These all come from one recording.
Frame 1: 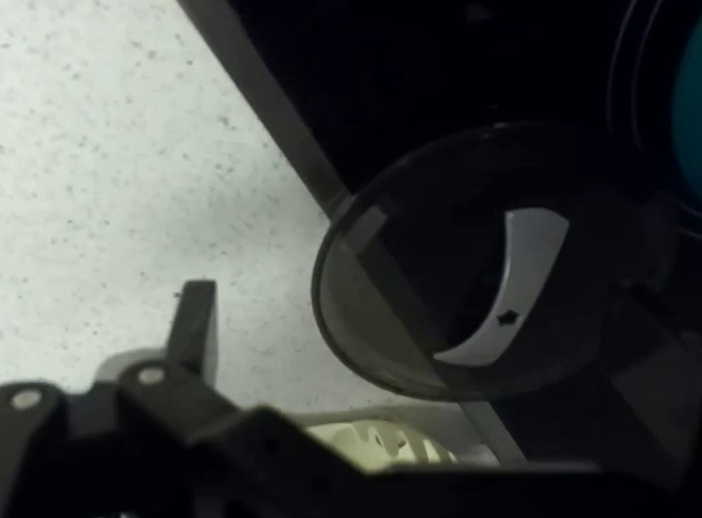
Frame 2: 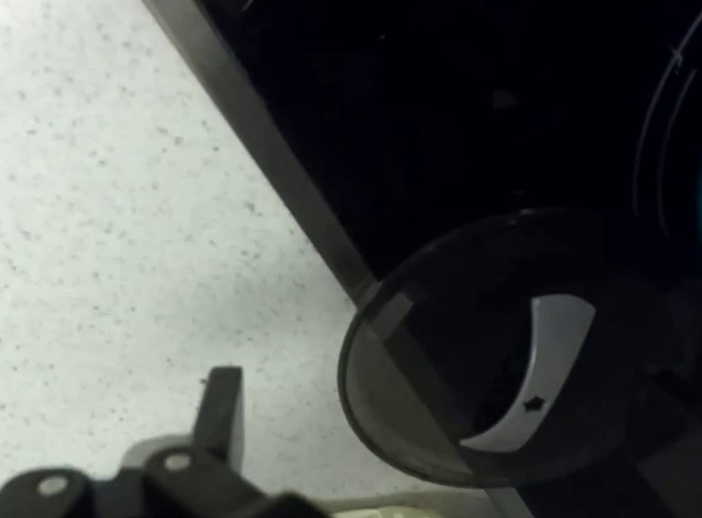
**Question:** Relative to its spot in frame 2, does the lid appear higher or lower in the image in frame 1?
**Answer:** higher

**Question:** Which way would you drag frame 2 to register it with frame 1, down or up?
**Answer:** up

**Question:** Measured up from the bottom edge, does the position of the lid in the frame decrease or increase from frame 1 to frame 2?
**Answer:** decrease

